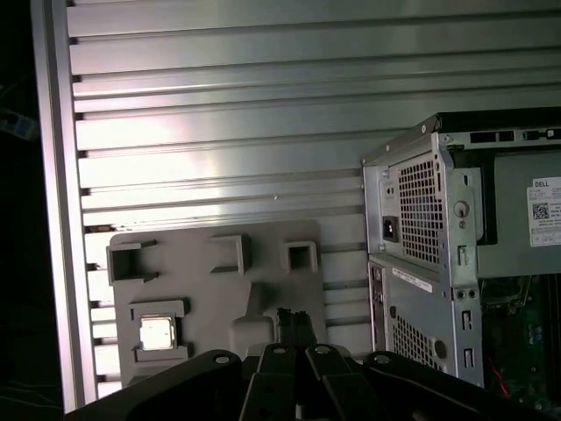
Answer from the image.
1. I want to know how far the open computer case @ (421, 218) is from the camera. Report lengths in inches. No need to be exact. Number only.
10
2. I want to know how far the cpu @ (158, 333) is from the camera. Report lengths in inches. No need to be exact. Number only.
14
3. I want to know how far the spot at (294, 353) is from the camera. Report lengths in inches. No need to be exact. Number only.
4
4. I want to know how far the grey fixture plate @ (263, 271) is from the camera. Report lengths in inches. No need to be exact. Number only.
14
